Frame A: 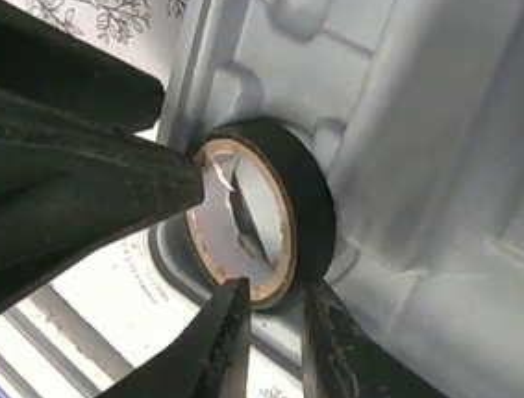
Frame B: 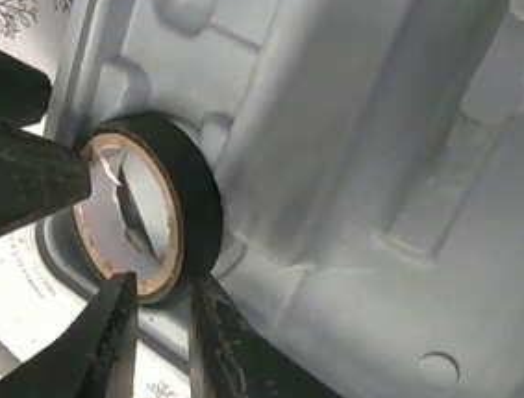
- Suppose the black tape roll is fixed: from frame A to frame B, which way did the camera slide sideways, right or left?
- Right
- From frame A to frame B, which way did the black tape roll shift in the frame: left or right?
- Left
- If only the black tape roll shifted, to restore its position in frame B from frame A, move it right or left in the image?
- Left
